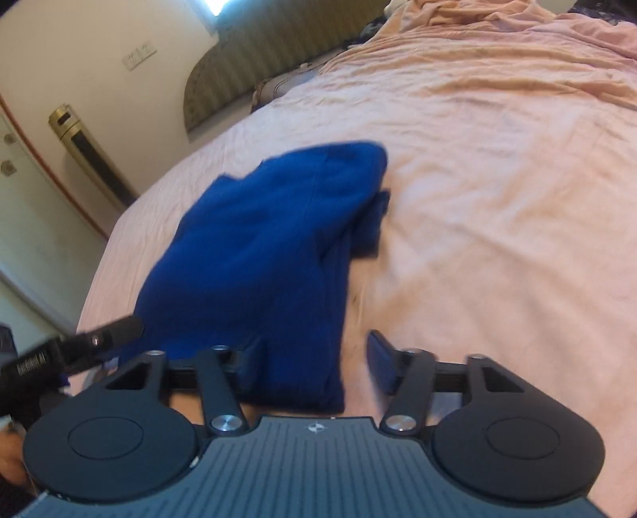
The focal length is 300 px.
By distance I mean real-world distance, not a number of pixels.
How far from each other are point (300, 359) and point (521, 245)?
132 millimetres

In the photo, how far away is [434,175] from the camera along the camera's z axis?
20.7 centimetres

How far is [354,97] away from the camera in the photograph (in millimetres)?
420

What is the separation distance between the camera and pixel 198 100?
119.9 cm

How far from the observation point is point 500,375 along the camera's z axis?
7.1 cm

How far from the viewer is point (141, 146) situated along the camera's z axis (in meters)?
1.227

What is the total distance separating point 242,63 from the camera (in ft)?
3.884

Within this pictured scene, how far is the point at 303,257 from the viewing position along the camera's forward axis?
0.496ft

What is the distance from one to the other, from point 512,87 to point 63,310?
1.307m

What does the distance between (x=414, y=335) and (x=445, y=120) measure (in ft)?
0.771

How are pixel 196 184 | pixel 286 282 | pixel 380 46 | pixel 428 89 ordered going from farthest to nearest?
pixel 380 46 → pixel 196 184 → pixel 428 89 → pixel 286 282

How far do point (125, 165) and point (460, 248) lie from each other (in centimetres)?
158.5

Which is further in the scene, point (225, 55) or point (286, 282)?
point (225, 55)

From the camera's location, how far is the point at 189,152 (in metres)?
1.347

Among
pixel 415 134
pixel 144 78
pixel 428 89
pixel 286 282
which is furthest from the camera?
pixel 144 78

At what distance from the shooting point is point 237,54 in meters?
1.149

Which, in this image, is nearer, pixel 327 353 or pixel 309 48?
pixel 327 353

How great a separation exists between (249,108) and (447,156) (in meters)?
1.402

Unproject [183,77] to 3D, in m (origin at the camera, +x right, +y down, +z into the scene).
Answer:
(-0.634, -0.924, 1.136)

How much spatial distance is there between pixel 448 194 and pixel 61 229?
1480 mm

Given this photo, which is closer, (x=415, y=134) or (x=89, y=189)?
(x=415, y=134)

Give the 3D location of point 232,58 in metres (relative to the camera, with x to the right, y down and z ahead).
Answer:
(-0.392, -1.011, 1.154)

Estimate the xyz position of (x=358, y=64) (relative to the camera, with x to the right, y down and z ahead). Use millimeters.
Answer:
(108, -476, 578)
